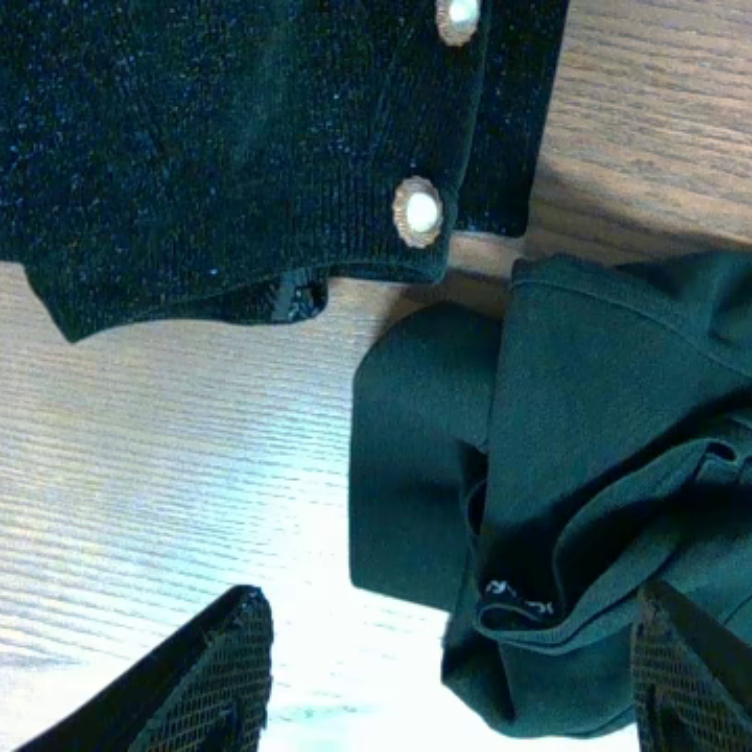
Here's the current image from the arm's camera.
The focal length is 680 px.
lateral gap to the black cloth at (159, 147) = 10.2 cm to the left
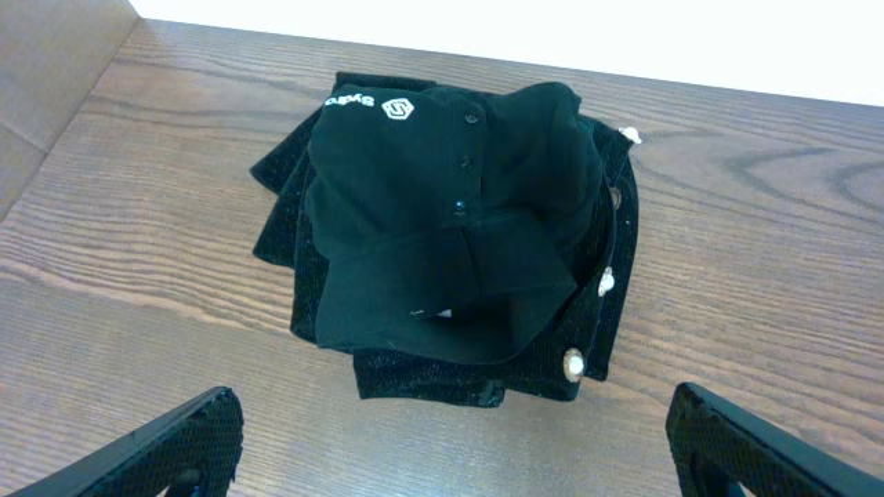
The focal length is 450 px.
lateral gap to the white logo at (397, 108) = 3.8 cm to the left
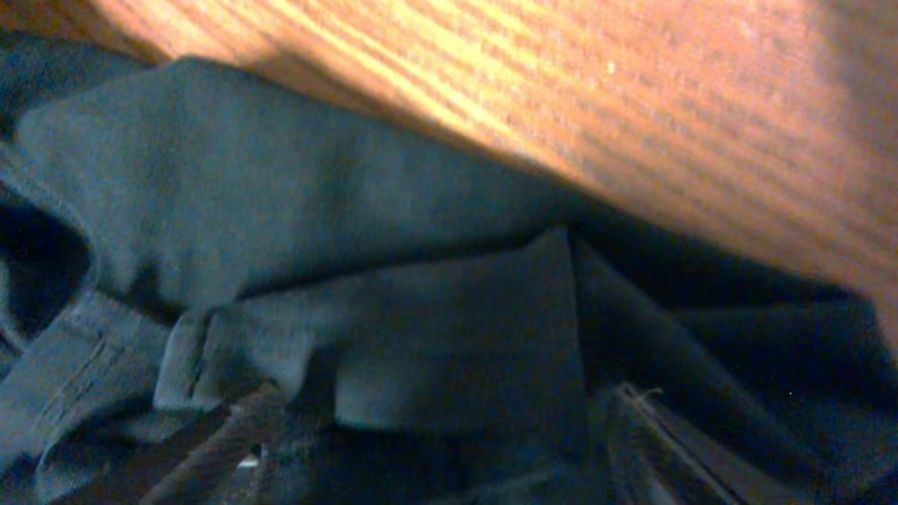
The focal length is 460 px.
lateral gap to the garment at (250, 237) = 5.6 cm to the left
